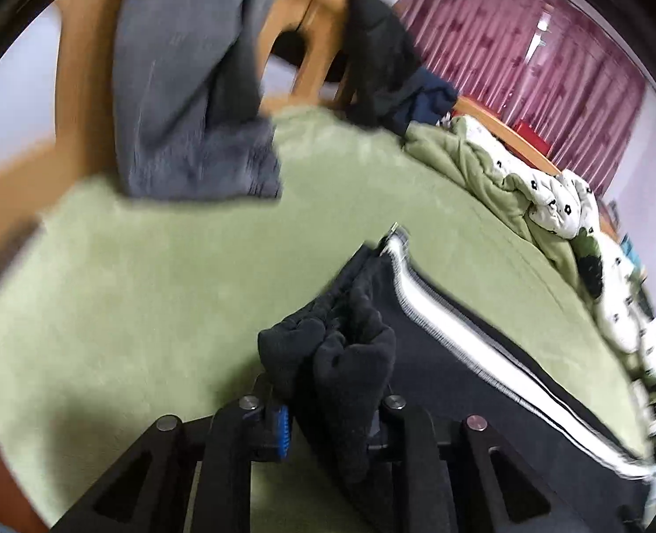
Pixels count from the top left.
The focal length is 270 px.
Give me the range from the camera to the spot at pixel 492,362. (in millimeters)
206 millimeters.
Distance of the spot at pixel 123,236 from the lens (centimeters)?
17.2 centimeters.
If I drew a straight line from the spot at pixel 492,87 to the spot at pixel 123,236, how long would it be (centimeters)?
249.1 centimeters.
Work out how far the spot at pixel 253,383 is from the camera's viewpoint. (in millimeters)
142 millimeters.
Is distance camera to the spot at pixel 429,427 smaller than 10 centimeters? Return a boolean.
True
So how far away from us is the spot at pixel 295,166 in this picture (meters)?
0.380 meters.
